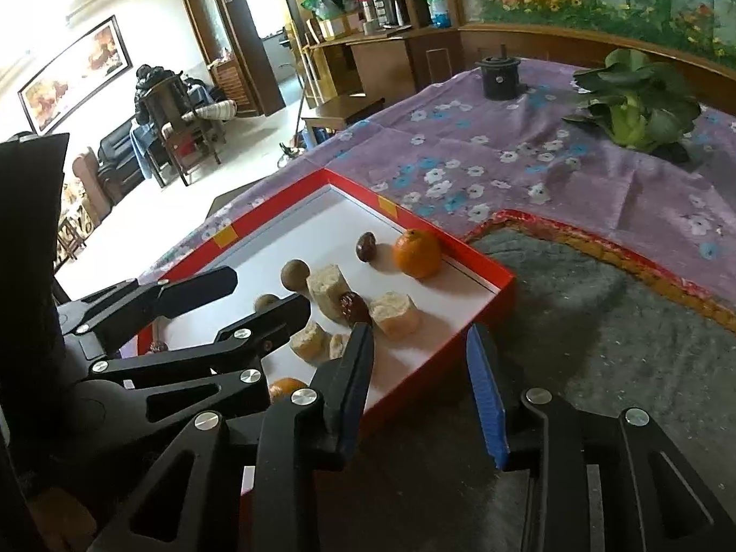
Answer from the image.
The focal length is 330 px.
The physical width of the orange at (416, 249) comes out to 32 millimeters.
In camera coordinates, the leafy plant at (640, 101) has a depth of 268 millimeters.
The 3D distance between the leafy plant at (640, 101) and the pale chunk at (308, 342) comes to 382 millimeters.
From where the picture was taken, the pale chunk at (308, 342) is about 194 millimeters away.
